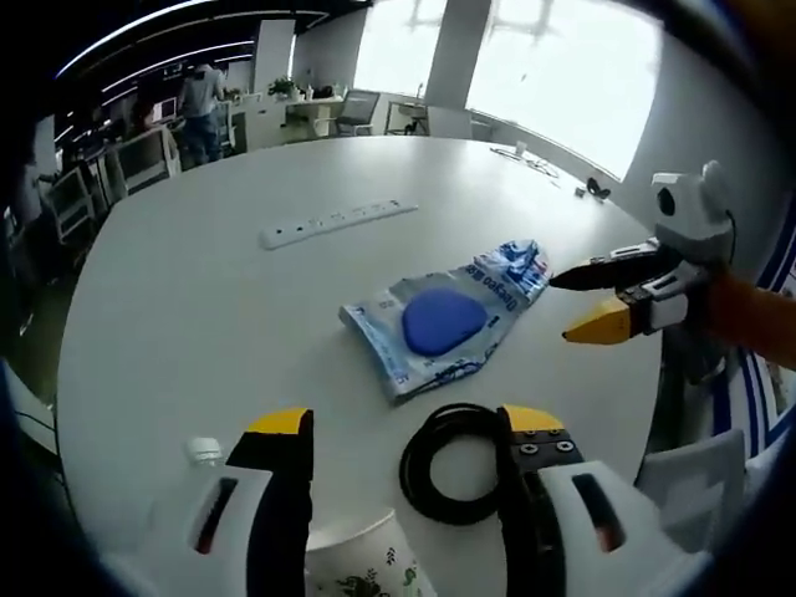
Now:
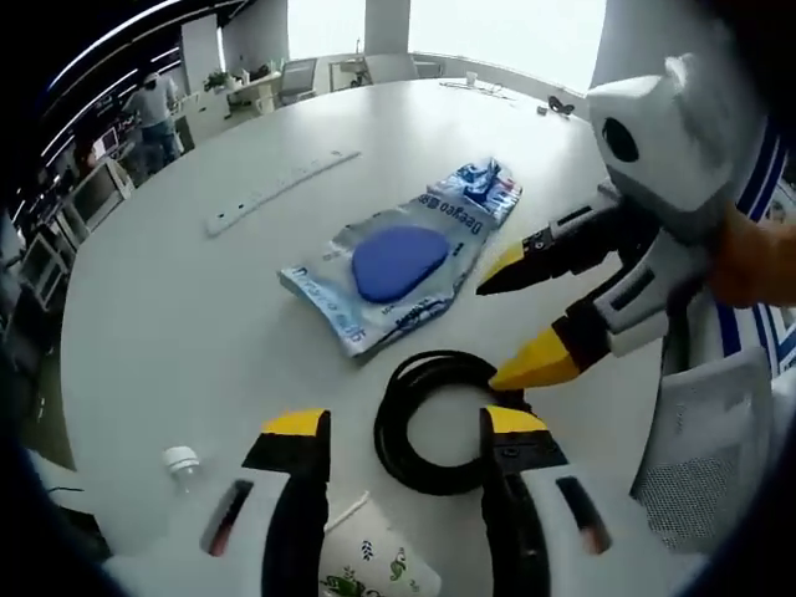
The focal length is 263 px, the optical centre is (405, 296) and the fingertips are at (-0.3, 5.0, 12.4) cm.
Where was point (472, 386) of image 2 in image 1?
[488, 438]
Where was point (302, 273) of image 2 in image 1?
[360, 312]
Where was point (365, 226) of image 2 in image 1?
[418, 284]
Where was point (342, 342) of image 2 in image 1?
[389, 382]
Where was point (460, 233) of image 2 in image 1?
[498, 307]
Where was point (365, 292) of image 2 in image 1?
[412, 343]
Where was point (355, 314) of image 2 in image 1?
[401, 360]
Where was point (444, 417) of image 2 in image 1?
[464, 459]
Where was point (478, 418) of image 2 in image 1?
[493, 459]
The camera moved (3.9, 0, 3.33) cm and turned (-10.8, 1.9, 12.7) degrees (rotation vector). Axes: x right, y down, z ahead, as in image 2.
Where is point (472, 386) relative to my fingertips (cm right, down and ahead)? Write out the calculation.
Same point in image 1: (488, 438)
Lens distortion: too large to triangulate
Estimated depth ≈ 19.8 cm
Right of the camera ≈ 5.3 cm
Down from the camera ≈ 7.2 cm
Offset = (right, down, depth) − fingertips = (5.3, 7.2, 19.8) − (-0.3, 5.0, 12.4) = (5.6, 2.2, 7.4) cm
Between the fingers? no
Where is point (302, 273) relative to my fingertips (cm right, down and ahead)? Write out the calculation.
Same point in image 1: (360, 312)
Lens distortion: too large to triangulate
Estimated depth ≈ 22.8 cm
Right of the camera ≈ -9.4 cm
Down from the camera ≈ -2.1 cm
Offset = (right, down, depth) − fingertips = (-9.4, -2.1, 22.8) − (-0.3, 5.0, 12.4) = (-9.1, -7.1, 10.4) cm
Between the fingers? no
